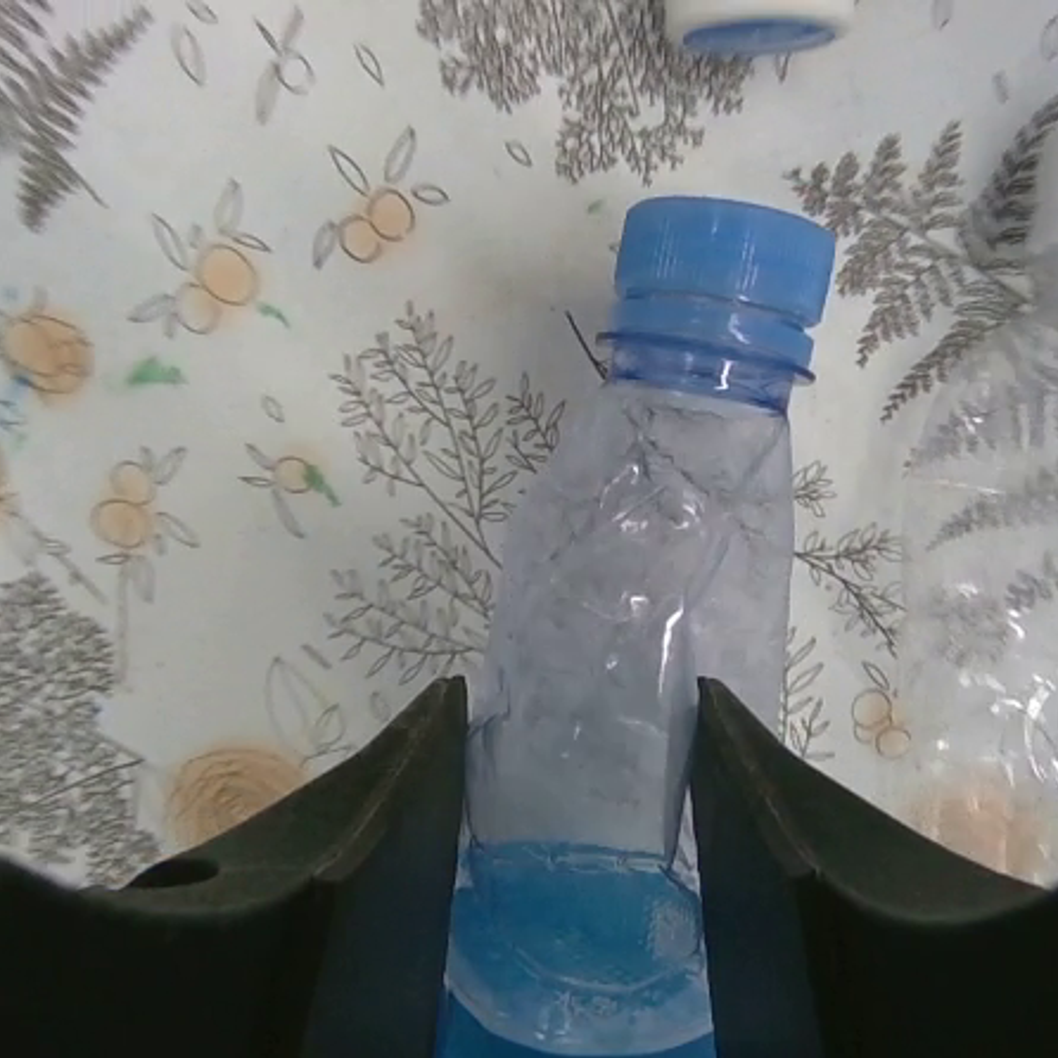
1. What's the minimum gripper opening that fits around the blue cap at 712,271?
~1.9 centimetres
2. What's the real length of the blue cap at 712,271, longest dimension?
~3.0 centimetres
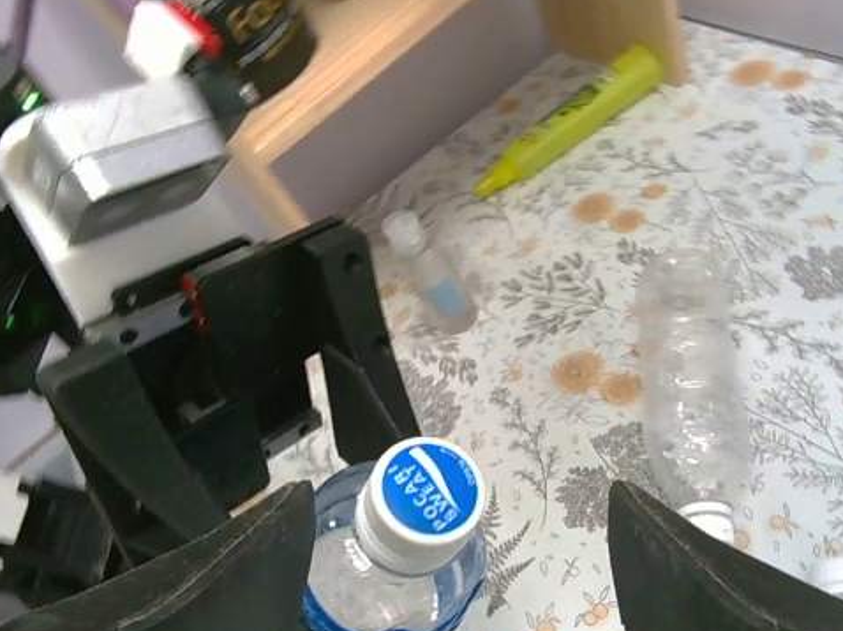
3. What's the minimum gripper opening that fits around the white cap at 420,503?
~2.9 centimetres
